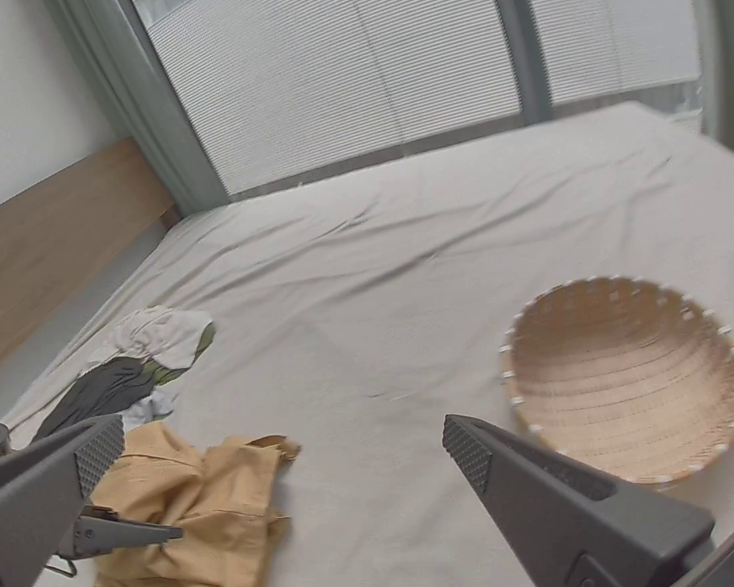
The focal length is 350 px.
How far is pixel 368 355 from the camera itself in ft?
1.83

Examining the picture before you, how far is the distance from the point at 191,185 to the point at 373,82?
2.967ft

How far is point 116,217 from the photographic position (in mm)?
1121

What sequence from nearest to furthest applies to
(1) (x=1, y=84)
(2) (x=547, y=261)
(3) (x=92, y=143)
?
(2) (x=547, y=261) → (1) (x=1, y=84) → (3) (x=92, y=143)

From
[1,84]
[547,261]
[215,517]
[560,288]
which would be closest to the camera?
[215,517]

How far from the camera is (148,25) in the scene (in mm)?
1026

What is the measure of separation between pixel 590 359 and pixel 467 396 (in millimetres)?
169

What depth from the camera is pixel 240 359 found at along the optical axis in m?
0.63

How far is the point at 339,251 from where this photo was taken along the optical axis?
83.0 cm

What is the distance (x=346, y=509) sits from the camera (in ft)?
1.24

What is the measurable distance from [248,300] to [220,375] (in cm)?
21.5

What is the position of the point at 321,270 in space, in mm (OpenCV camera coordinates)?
(-101, -51, 785)

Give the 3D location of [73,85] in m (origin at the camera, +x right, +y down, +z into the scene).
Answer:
(-1.227, -0.886, 0.970)

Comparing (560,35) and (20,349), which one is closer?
(20,349)

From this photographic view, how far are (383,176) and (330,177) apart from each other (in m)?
0.35

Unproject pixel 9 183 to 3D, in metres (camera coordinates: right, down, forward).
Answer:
(-1.182, -0.344, 0.726)

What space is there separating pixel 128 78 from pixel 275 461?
1495mm

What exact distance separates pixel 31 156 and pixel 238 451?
1294 millimetres

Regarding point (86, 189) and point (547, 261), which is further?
point (86, 189)

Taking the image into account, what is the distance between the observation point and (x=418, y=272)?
68.1cm

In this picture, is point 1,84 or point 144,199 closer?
point 1,84

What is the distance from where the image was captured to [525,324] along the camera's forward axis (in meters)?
0.43

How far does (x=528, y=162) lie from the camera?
903 mm
